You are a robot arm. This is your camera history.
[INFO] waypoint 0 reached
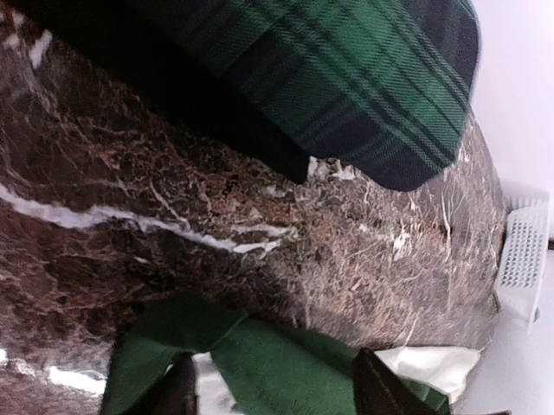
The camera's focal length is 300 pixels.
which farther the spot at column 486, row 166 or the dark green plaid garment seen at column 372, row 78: the spot at column 486, row 166
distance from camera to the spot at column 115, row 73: 3.8 inches
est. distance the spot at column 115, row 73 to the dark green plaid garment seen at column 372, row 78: 3.7 inches
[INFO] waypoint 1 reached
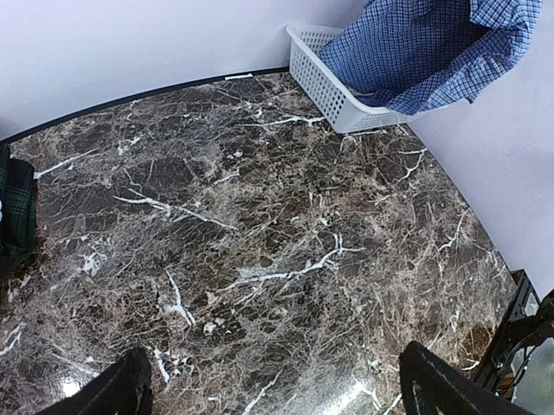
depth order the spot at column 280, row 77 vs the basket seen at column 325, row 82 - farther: the spot at column 280, row 77
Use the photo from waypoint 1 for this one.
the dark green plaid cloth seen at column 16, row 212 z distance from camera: 10.7 inches
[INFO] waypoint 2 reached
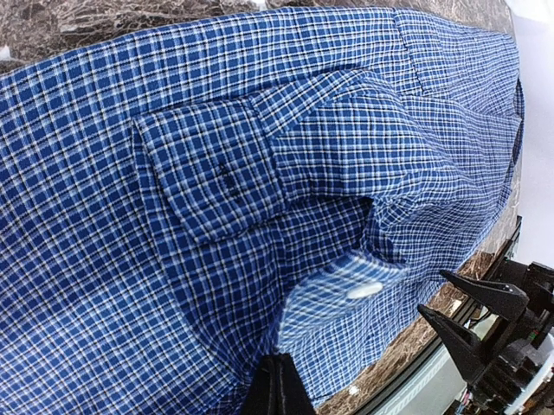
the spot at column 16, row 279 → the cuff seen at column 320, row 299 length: 5.1 inches
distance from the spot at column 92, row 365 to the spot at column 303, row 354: 4.9 inches
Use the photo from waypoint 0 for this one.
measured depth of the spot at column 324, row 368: 5.9 inches
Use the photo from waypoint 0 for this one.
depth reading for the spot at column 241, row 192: 5.5 inches
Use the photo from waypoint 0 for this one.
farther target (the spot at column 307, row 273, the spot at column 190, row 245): the spot at column 307, row 273
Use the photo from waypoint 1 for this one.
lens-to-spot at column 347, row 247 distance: 16.7 inches
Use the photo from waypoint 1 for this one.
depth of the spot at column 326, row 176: 18.9 inches
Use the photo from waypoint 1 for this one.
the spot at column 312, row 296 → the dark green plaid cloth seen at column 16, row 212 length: 15.6 inches
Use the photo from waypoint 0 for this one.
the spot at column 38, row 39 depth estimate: 3.2 inches
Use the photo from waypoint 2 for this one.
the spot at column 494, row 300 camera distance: 6.6 inches
